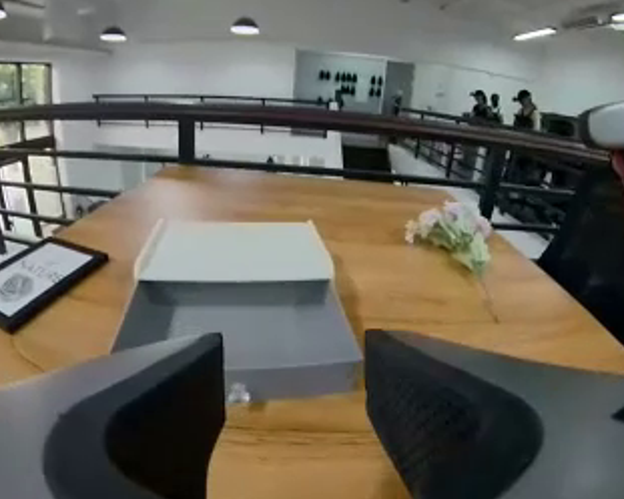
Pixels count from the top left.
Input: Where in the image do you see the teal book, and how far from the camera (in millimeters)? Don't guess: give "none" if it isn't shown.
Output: none
Input: Could you tell me how far apart the tiny shiny knob seen at 237,393 and the spot at pixel 289,307 really are? Don't guess: give "none" if it isn't shown.
Output: 148mm
